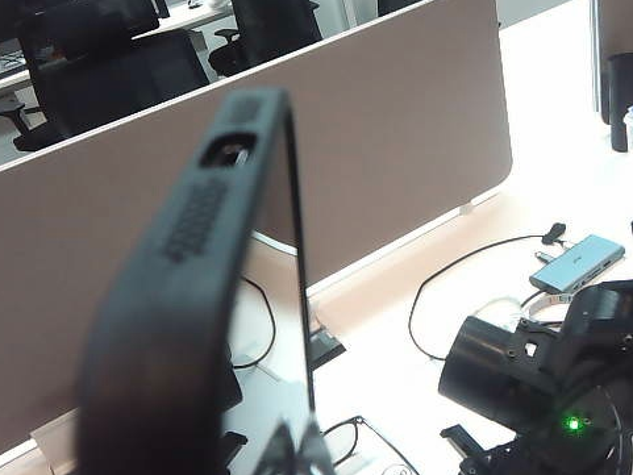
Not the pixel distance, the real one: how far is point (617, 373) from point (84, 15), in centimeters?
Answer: ~206 centimeters
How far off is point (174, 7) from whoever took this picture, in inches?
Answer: ~162 inches
